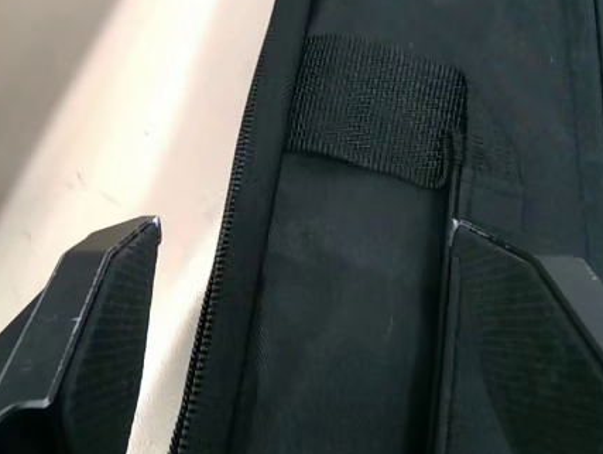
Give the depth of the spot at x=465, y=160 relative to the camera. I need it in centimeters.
Approximately 14.6 cm.

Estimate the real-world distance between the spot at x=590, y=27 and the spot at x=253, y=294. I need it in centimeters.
Approximately 13.4 cm.

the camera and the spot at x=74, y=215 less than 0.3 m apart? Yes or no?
Yes.

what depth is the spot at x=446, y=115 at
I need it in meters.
Approximately 0.143 m.

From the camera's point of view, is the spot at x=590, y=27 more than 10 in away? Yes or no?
No.

